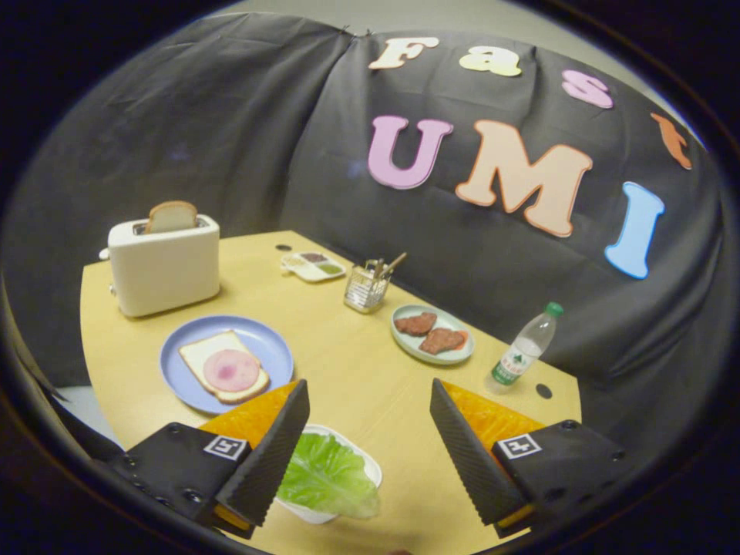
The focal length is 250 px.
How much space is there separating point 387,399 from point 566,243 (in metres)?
0.629

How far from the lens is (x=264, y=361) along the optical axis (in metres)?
0.347

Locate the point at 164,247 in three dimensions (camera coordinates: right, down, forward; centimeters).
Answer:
(-34.2, -6.2, 31.4)

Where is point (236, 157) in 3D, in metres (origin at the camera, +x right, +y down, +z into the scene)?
(-0.535, -0.552, 0.797)

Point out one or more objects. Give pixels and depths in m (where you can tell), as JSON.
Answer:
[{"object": "worktop", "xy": [341, 361], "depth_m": 0.412}, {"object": "clear plastic bottle", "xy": [525, 347]}, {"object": "little white divided tray", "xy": [312, 266], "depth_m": 0.708}, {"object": "pale oval dish", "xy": [454, 354], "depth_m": 0.490}, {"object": "small wire holder", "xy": [364, 290]}, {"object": "leafy greens", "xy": [326, 477]}]

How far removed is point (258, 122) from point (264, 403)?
1119 millimetres

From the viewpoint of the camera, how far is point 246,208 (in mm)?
946

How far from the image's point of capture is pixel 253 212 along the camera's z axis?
0.983m

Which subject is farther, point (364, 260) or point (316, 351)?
point (364, 260)

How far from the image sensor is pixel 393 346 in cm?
49.0

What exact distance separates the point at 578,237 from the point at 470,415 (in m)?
0.690

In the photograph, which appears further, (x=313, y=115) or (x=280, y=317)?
(x=313, y=115)

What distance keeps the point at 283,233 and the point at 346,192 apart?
324 millimetres

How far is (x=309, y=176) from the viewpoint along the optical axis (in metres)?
0.950

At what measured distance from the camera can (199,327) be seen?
35.0cm

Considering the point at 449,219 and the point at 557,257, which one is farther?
the point at 449,219

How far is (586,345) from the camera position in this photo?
523mm

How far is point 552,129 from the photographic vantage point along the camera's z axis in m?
0.455
